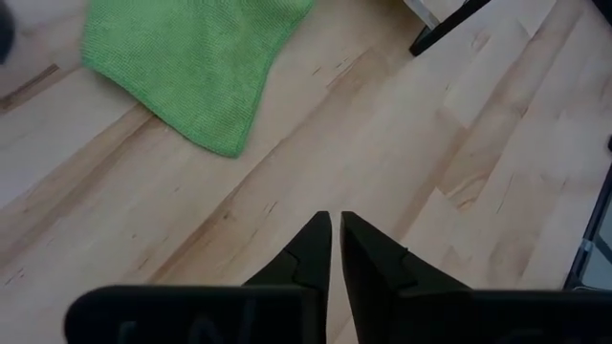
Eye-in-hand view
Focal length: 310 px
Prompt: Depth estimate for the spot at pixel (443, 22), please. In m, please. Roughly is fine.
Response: ~0.30 metres

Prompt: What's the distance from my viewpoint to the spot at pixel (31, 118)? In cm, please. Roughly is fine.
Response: ~21 centimetres

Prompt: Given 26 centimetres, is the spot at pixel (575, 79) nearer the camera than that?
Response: no

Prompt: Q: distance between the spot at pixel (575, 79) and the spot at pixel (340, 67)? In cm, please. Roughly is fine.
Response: ~37 centimetres

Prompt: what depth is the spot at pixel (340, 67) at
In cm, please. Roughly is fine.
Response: ~30 centimetres

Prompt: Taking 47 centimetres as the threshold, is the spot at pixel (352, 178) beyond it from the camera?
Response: no

